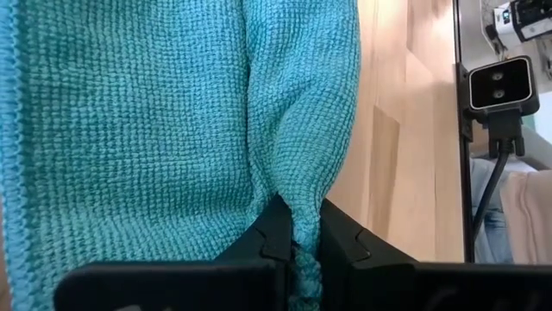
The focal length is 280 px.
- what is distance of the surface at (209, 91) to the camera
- around 10.7 cm
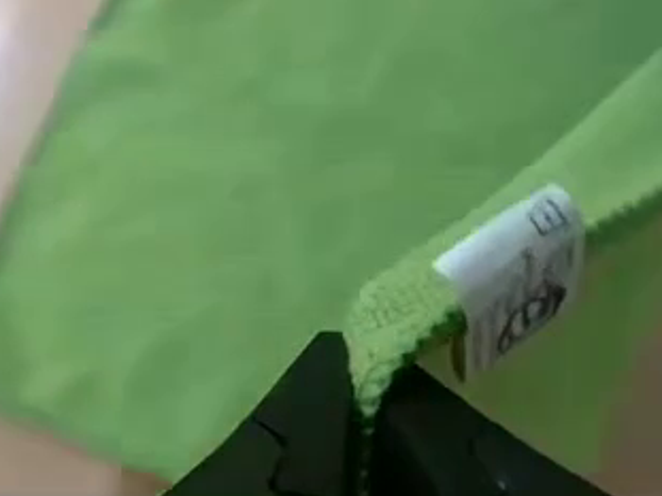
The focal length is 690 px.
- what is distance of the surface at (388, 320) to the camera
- around 9.3 cm
